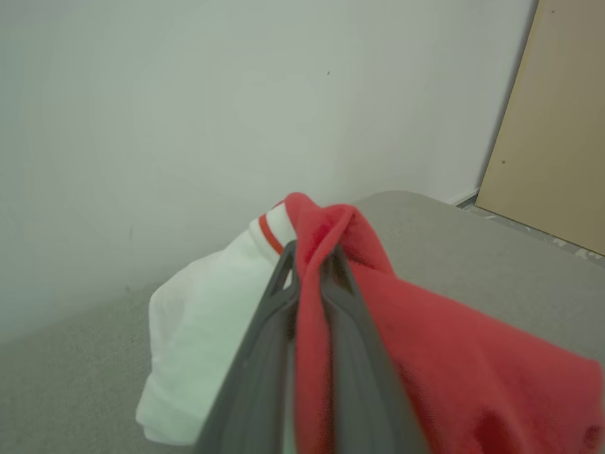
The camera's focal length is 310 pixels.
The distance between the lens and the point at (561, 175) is 1009mm.
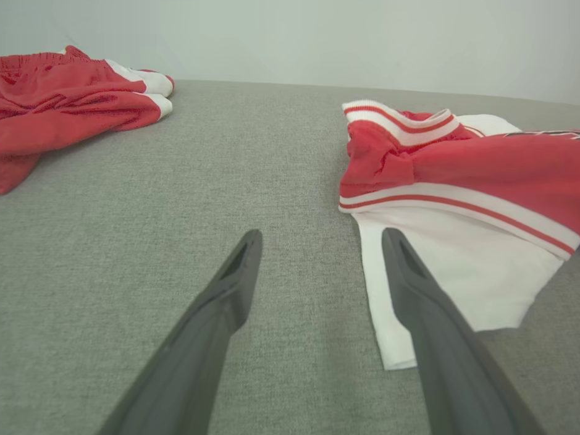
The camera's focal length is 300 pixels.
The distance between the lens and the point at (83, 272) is 172mm.
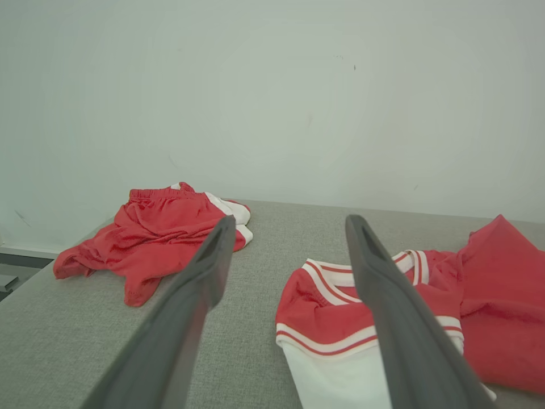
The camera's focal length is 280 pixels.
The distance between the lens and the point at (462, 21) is 503mm.
